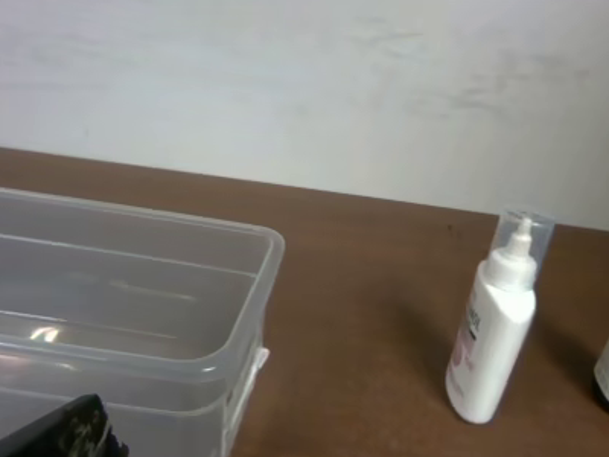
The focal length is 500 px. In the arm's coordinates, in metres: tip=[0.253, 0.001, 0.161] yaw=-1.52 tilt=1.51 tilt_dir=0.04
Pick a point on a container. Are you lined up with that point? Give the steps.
Container: pixel (47, 300)
Where the gripper would land if lowered straight down: below the image
Gap right in the image ≈ -0.197 m
Gap up in the image ≈ 0.222 m
Image right, in the arm's axes = (cos(yaw), sin(yaw)) = (cos(-1.52), sin(-1.52)) = (0.051, -0.999)
Image up, in the arm's axes = (-sin(yaw), cos(yaw)) = (0.999, 0.051)
Move = gap right · image right + gap up · image up = -0.197 · (0.051, -0.999) + 0.222 · (0.999, 0.051) = (0.212, 0.208) m
New position = tip + move = (0.253, 0.001) + (0.212, 0.208) = (0.465, 0.209) m
Distance to move = √(0.212² + 0.208²) = 0.297 m
Lined up (within 0.02 m)? 0.297 ≥ 0.02, so no
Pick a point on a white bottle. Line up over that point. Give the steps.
White bottle: pixel (500, 309)
Where the gripper would land if lowered straight down: below the image
Gap right in the image ≈ 0.098 m
Gap up in the image ≈ 0.162 m
Image right, in the arm's axes = (cos(yaw), sin(yaw)) = (cos(-1.52), sin(-1.52)) = (0.051, -0.999)
Image up, in the arm's axes = (-sin(yaw), cos(yaw)) = (0.999, 0.051)
Move = gap right · image right + gap up · image up = 0.098 · (0.051, -0.999) + 0.162 · (0.999, 0.051) = (0.167, -0.090) m
New position = tip + move = (0.253, 0.001) + (0.167, -0.090) = (0.420, -0.089) m
Distance to move = √(0.167² + (-0.090)²) = 0.190 m
Lined up to begin with (within 0.02 m)? 0.190 ≥ 0.02, so no
